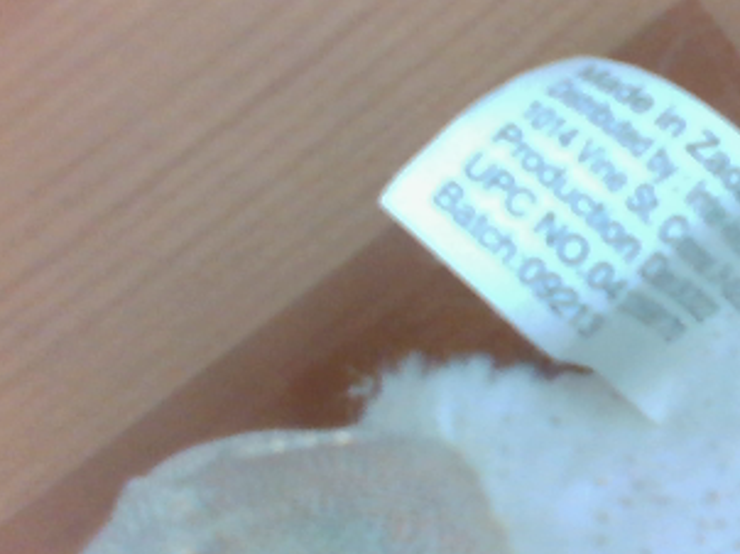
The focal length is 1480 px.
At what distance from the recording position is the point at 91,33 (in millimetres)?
263

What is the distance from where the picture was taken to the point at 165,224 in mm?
266

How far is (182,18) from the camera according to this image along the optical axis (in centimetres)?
26.2

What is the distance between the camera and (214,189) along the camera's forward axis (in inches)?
10.44

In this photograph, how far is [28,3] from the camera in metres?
0.26

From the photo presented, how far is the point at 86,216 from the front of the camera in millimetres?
267

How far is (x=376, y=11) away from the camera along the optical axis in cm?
26.0
